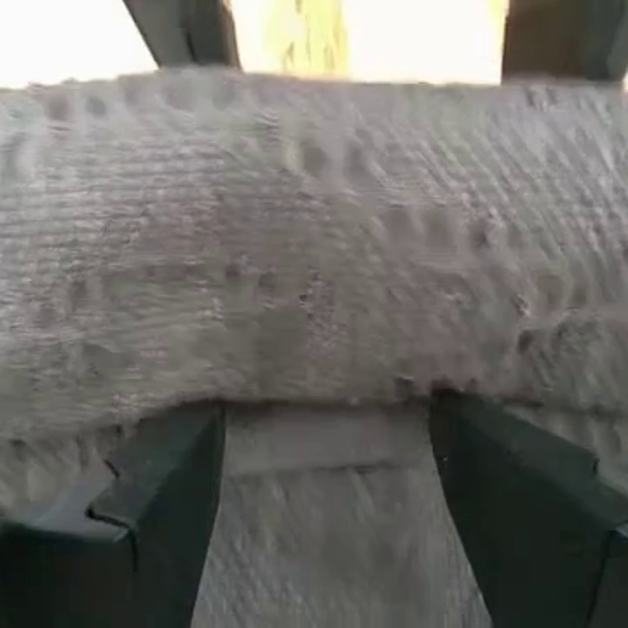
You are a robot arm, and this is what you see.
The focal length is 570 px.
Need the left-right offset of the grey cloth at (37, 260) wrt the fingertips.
5.0 cm to the left.

